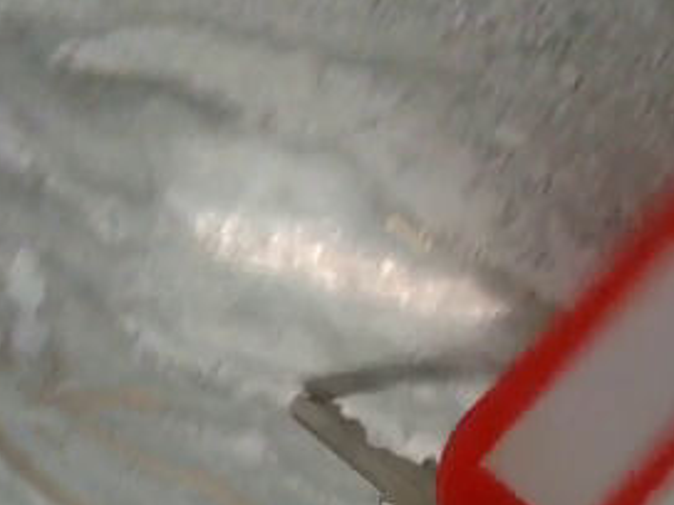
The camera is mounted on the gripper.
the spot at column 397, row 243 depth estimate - 112 mm
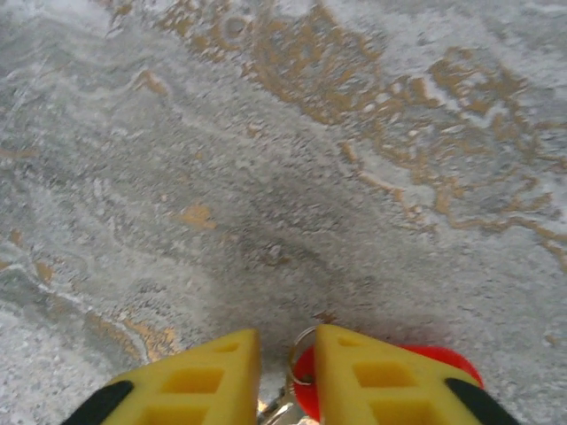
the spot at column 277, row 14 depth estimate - 94 mm
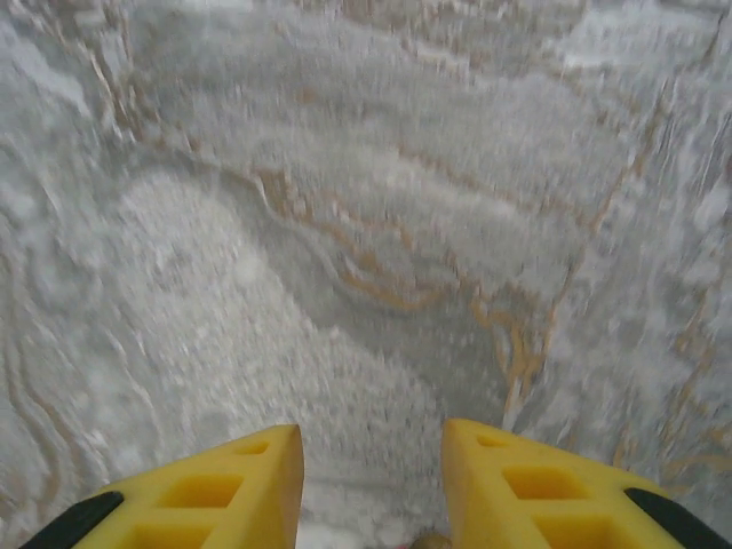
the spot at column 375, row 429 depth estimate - 137 mm
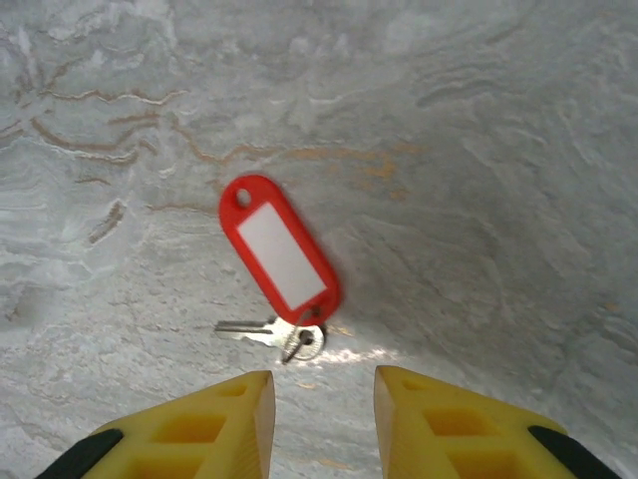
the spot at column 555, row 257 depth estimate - 89 mm
